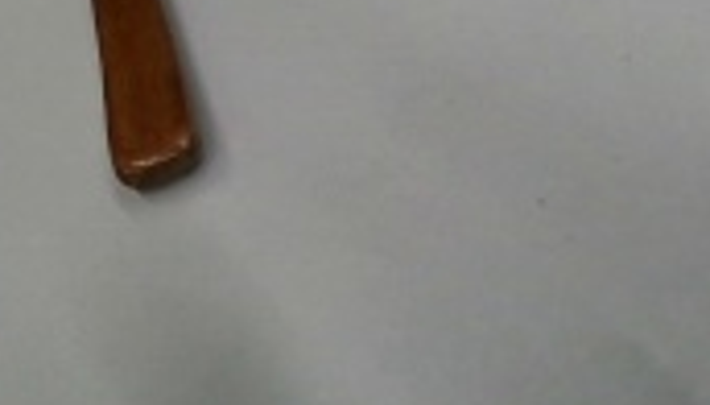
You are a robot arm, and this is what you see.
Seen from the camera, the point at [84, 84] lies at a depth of 171 millimeters.
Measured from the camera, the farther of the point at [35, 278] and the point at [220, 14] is the point at [220, 14].
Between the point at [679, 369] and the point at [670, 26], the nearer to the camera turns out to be the point at [679, 369].
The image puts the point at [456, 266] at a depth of 137 millimeters.
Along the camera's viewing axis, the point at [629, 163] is 142 millimeters out.
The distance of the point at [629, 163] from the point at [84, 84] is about 101 millimeters.
